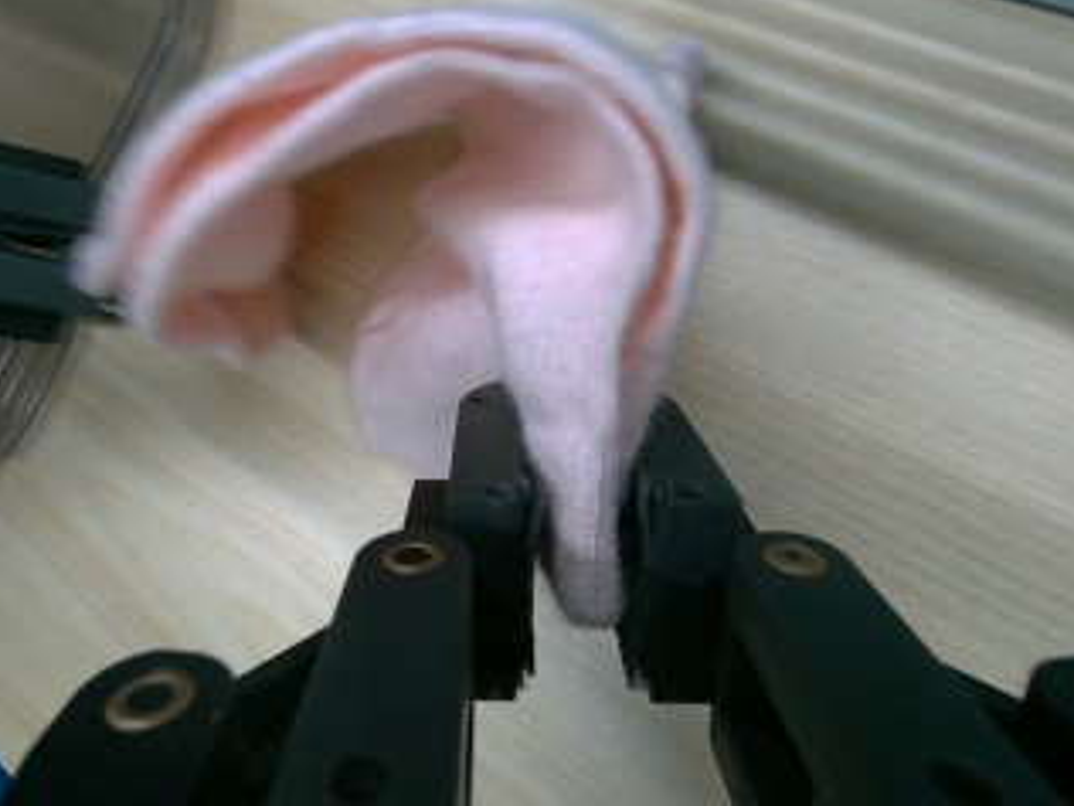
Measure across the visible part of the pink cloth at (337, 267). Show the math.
True span ≈ 7.7 cm
Edge pixels: (99, 213), (672, 343)
Apparent span = √((672 - 99)² + (343 - 213)²) = 588 px
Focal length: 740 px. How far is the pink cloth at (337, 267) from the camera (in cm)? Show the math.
Depth = focal length × true span / apparent span = 740 × 7.7 / 588 = 9.7 cm
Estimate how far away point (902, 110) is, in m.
0.126
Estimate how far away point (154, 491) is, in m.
0.167
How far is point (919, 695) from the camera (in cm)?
5.3
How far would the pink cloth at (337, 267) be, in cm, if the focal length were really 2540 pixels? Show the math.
Depth = focal length × true span / apparent span = 2540 × 7.7 / 588 = 33.3 cm
